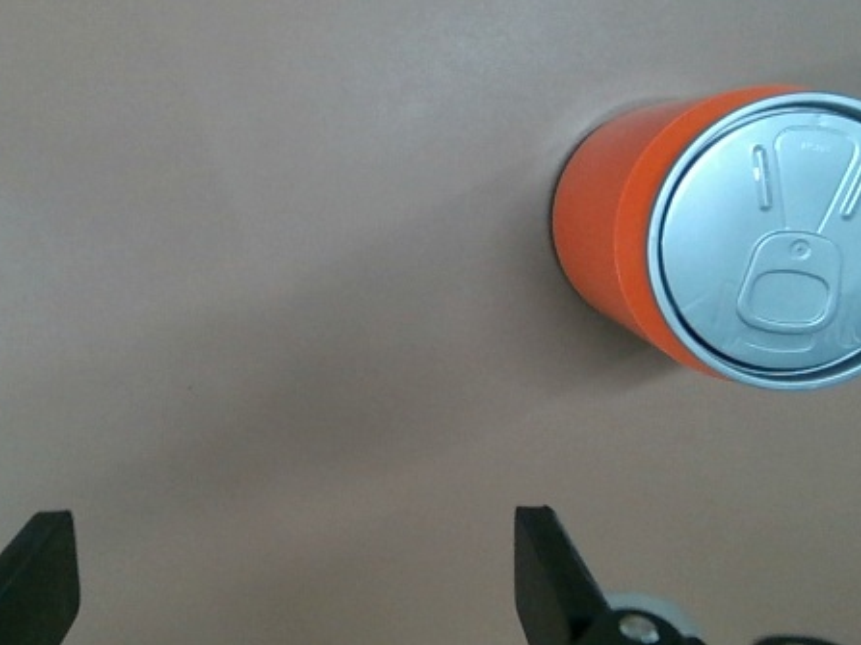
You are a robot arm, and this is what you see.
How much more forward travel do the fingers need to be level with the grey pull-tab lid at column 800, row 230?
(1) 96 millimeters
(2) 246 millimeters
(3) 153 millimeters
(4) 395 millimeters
2
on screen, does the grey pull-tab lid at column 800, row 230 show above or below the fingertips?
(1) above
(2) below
1
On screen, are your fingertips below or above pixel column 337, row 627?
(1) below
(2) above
2
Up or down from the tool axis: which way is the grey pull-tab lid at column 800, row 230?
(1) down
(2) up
2
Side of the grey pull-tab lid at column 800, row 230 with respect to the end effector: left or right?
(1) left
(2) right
2
